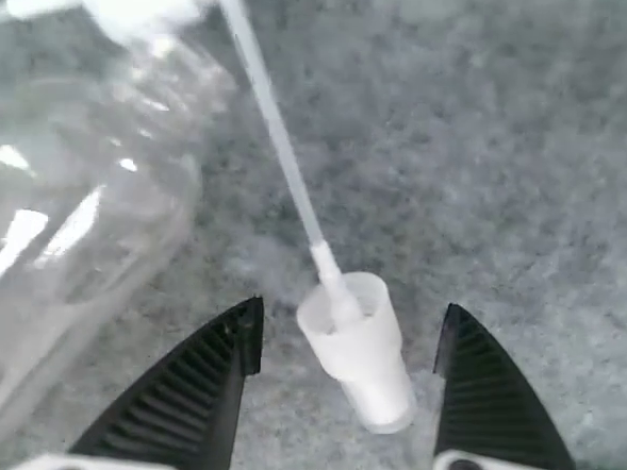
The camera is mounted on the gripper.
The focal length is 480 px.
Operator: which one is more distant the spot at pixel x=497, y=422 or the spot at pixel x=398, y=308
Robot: spot at pixel x=398, y=308
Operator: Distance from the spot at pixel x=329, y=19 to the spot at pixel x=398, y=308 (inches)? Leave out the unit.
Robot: 3.2
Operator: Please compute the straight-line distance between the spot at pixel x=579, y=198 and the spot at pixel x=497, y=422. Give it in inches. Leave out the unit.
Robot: 2.9
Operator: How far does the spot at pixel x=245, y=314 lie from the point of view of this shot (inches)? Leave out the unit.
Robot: 4.8
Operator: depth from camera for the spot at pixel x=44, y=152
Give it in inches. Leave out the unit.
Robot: 4.6
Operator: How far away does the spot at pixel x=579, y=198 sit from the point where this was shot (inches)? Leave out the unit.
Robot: 5.2
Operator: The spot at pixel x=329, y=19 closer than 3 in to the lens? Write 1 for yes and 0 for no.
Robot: 0
